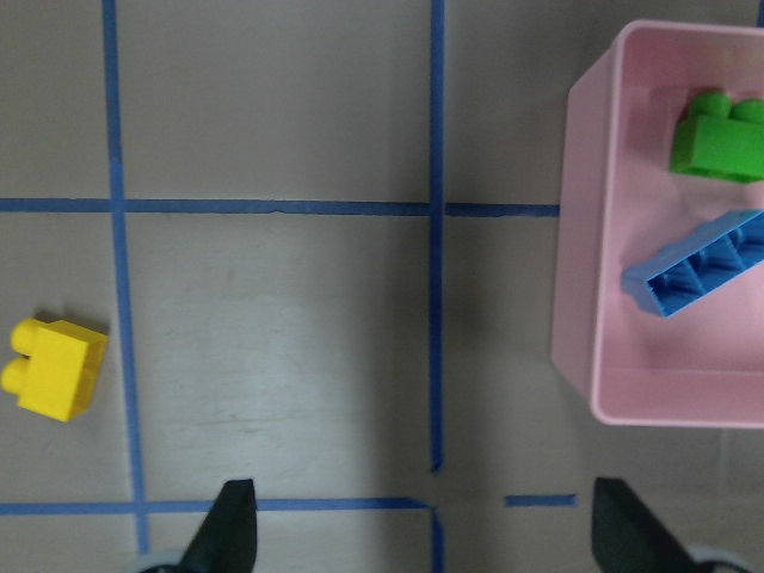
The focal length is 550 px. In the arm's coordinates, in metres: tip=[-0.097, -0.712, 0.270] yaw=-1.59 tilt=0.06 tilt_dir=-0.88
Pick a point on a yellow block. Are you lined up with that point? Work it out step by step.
Yellow block: pixel (54, 381)
Where the gripper would land: (386, 337)
Error right in the picture ~ -0.241 m
Error up in the picture ~ -0.021 m
Picture right, in the arm's axes = (cos(yaw), sin(yaw)) = (cos(-1.59), sin(-1.59)) = (-0.019, -1.000)
Picture up, in the arm's axes = (-sin(yaw), cos(yaw)) = (1.000, -0.019)
Move = error right * picture right + error up * picture up = -0.241 * (-0.019, -1.000) + (-0.021) * (1.000, -0.019) = (-0.016, 0.241) m
New position = tip + move = (-0.097, -0.712) + (-0.016, 0.241) = (-0.113, -0.471) m
Length of the move = sqrt((-0.016)**2 + 0.241**2) = 0.242 m
Lined up (within 0.02 m)? 0.242 >= 0.02, so no
